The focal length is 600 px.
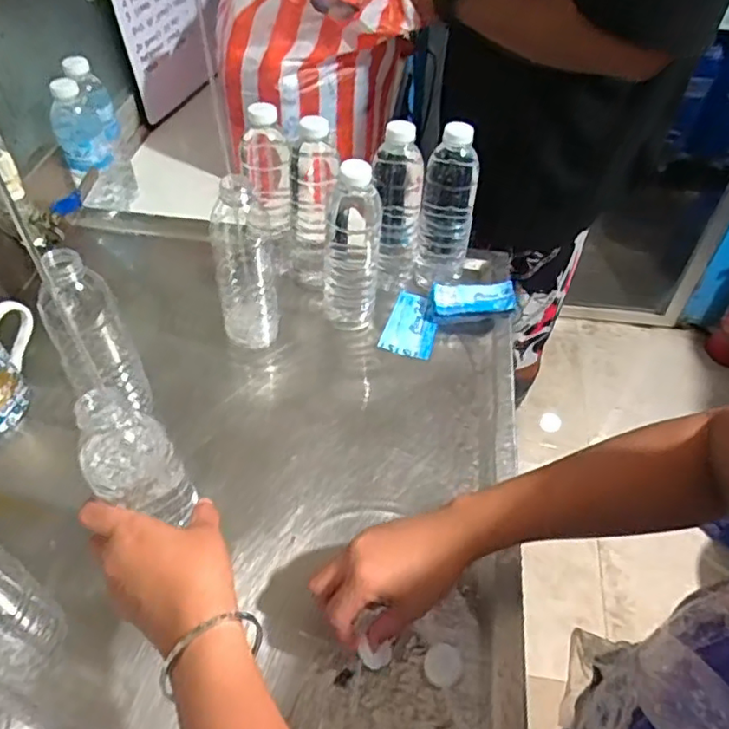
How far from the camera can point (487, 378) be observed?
2.225 feet

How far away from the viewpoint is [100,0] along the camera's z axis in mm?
920

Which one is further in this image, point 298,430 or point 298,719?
point 298,430

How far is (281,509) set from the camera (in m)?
0.587

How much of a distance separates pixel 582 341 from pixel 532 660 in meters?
1.000

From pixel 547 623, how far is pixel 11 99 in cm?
139.2

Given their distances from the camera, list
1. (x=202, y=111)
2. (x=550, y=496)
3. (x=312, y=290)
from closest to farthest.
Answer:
(x=550, y=496)
(x=312, y=290)
(x=202, y=111)

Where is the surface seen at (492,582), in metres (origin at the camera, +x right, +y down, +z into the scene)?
(0.117, 0.198, 0.548)

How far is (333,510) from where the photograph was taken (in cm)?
58.0

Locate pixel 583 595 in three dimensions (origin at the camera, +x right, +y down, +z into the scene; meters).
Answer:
(0.517, 0.544, 1.406)

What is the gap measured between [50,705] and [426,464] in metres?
0.371

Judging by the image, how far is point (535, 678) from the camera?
4.197ft

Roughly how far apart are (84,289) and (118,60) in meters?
0.665

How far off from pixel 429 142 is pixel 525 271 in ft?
2.377

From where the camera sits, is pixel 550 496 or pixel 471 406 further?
pixel 471 406

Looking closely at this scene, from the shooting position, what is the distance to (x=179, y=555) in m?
0.390

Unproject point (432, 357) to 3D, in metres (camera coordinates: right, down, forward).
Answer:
(0.081, -0.008, 0.708)

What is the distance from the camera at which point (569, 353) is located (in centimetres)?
188.0

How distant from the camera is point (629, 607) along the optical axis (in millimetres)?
1394

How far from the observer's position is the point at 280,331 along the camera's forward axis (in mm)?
730

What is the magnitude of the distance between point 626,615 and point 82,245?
1.363m

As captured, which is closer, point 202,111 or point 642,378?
point 202,111

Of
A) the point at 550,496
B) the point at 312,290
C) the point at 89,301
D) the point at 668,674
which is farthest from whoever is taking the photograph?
the point at 312,290
